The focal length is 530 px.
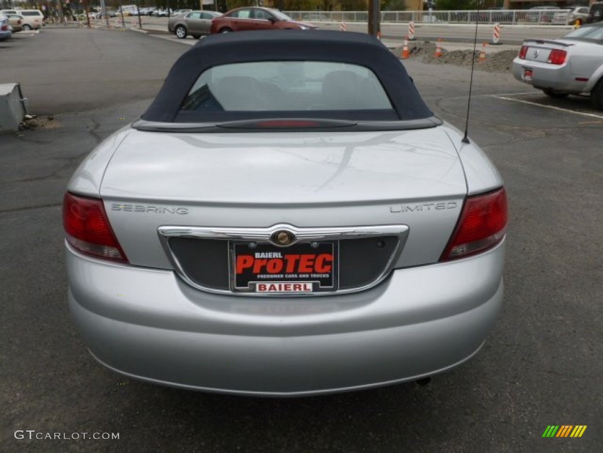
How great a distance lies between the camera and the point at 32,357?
2.86m

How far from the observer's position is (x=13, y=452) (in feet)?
7.25

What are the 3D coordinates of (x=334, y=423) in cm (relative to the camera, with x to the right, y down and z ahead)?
(15, 87, 236)

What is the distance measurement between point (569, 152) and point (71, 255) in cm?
681

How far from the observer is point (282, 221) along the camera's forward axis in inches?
72.1

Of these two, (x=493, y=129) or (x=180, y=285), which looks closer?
(x=180, y=285)

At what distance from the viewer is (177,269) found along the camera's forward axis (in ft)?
6.35

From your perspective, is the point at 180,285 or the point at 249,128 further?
the point at 249,128

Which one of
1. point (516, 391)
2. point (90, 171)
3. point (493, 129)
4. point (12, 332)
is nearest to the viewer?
point (90, 171)

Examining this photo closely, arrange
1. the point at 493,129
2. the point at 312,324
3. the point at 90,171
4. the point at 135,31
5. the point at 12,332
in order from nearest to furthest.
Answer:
the point at 312,324 < the point at 90,171 < the point at 12,332 < the point at 493,129 < the point at 135,31

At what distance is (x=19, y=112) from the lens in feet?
28.5

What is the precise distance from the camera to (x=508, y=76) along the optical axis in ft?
49.9

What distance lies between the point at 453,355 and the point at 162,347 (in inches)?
42.7

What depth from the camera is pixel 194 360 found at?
6.18 feet

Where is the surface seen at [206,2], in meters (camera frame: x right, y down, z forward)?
(-8.97, -21.07, 49.94)

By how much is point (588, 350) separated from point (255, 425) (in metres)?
1.86

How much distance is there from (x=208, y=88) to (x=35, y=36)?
47930 millimetres

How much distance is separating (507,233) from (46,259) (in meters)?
3.69

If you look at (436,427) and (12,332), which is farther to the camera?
(12,332)

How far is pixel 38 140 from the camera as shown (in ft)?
25.9

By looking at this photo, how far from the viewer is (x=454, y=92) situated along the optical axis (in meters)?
12.3

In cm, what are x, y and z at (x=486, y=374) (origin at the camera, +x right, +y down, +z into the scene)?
(94, 75, 270)

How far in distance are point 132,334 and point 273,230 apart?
0.65 metres
